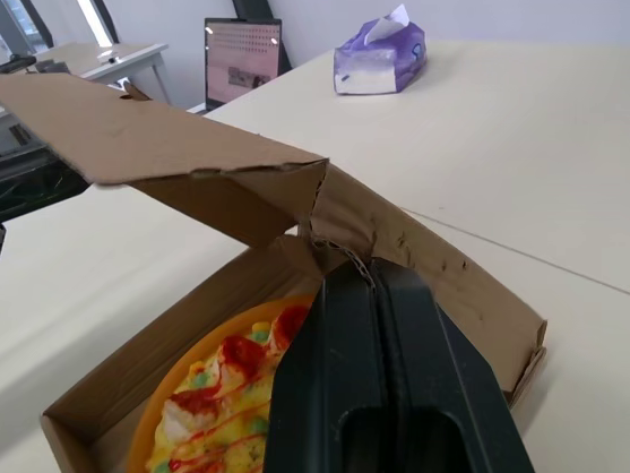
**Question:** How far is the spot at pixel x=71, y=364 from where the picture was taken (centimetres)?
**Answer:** 34.0 centimetres.

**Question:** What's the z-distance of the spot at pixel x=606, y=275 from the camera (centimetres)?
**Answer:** 26.6 centimetres.

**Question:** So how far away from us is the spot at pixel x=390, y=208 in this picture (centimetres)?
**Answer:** 10.3 centimetres.

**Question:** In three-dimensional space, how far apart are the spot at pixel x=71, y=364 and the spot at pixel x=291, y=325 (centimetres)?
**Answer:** 18.5 centimetres.

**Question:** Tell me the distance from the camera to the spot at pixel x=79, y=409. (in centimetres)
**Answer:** 27.6 centimetres.

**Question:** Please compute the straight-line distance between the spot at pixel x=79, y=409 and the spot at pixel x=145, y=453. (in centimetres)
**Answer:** 6.2 centimetres.

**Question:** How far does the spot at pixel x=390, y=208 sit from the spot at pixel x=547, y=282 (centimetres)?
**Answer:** 22.0 centimetres.

